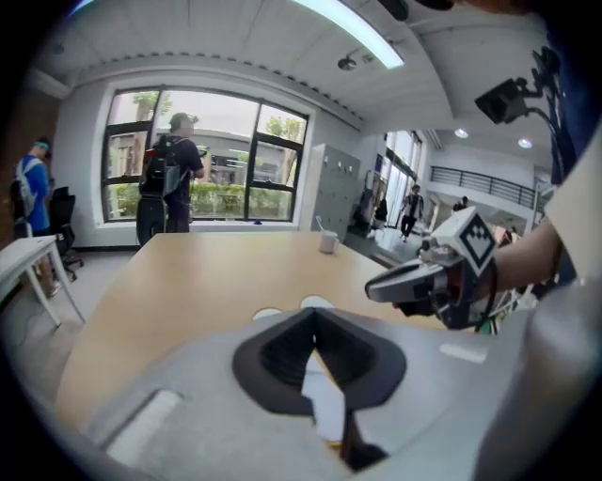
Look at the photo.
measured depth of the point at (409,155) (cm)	416.0
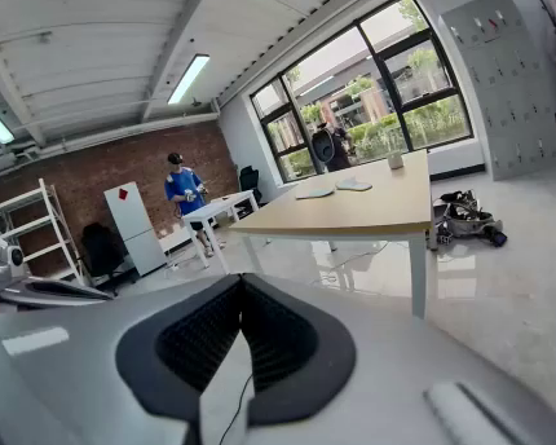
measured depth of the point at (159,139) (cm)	321.1
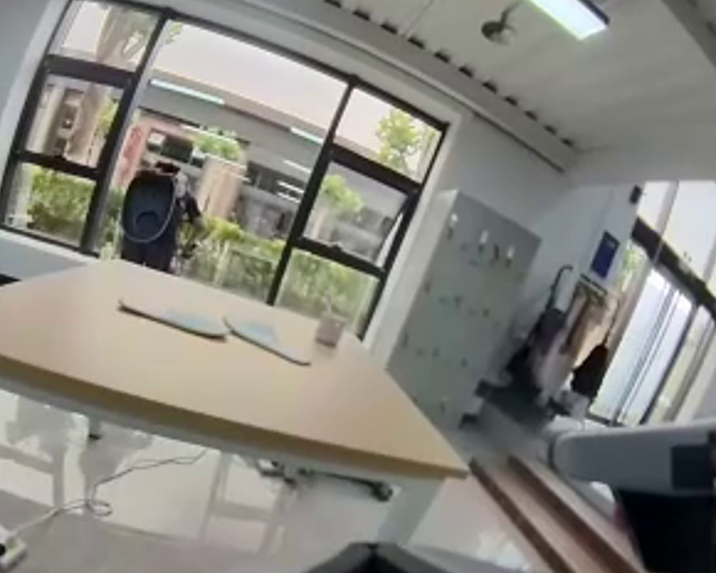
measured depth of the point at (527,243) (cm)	286.2
